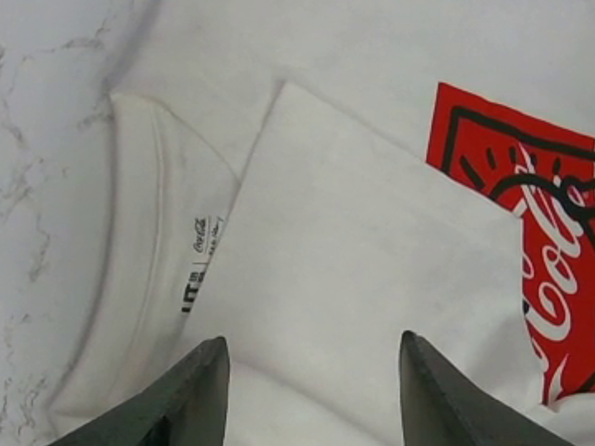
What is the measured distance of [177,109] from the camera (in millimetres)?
314

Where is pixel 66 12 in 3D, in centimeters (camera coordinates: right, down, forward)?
(-10.1, -9.2, 29.4)

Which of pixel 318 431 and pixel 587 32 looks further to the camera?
pixel 587 32

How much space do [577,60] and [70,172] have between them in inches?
13.13

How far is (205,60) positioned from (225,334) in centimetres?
13.4

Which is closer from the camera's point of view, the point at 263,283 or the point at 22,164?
the point at 22,164

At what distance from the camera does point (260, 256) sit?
329mm

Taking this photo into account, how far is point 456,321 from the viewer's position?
1.257 ft

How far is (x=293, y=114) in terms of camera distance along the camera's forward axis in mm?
341

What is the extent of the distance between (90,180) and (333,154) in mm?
126

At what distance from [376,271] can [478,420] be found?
27.0 cm

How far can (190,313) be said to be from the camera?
31.3 centimetres

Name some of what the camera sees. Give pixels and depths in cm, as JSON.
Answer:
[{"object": "collar label", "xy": [204, 238], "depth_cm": 31.6}]

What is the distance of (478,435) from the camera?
8.4 cm

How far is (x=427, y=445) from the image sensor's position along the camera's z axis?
0.346ft

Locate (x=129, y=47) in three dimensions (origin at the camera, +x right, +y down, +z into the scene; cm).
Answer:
(-7.7, -8.0, 30.5)

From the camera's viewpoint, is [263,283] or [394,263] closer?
[263,283]

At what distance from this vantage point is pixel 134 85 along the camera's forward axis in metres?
0.306
